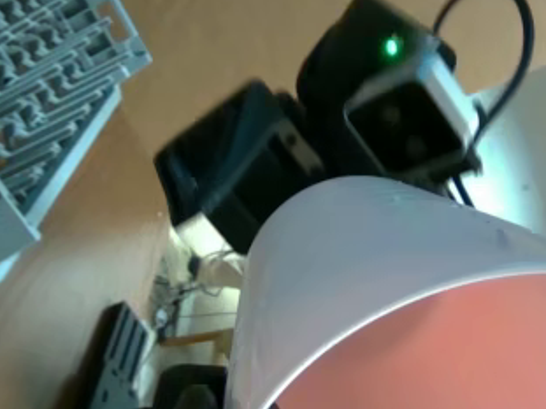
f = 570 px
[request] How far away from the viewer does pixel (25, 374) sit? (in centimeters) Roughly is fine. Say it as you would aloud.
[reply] fifty-one centimetres
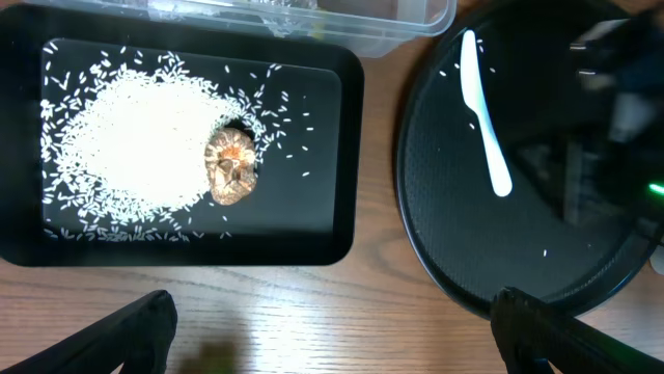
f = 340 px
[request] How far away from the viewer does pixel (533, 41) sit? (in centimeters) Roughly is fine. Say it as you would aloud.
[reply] thirty-six centimetres
